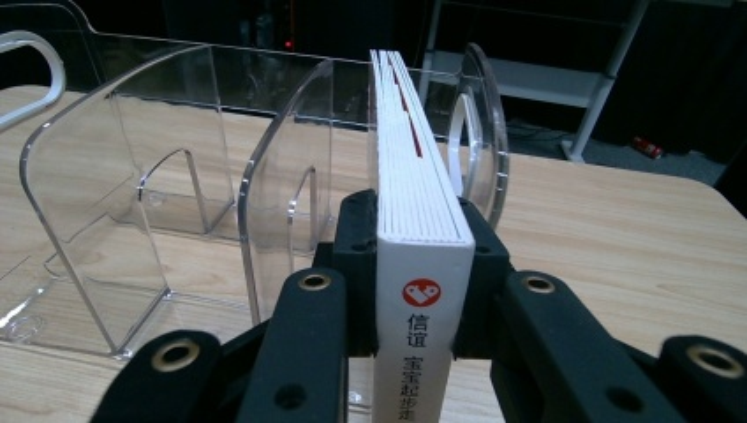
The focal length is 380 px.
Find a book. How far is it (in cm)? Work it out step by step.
Location: (423, 235)
Edges: (378, 236), (472, 235)
Apparent size = √((472 - 378)² + (236 - 235)²) = 94 px
Real size ≈ 1.7 cm
Distance from the camera = focal length × real size / apparent size = 380 × 1.7 / 94 = 6.9 cm
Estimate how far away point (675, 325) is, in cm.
24.7
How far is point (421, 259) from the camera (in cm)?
7.0
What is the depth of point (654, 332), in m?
0.240
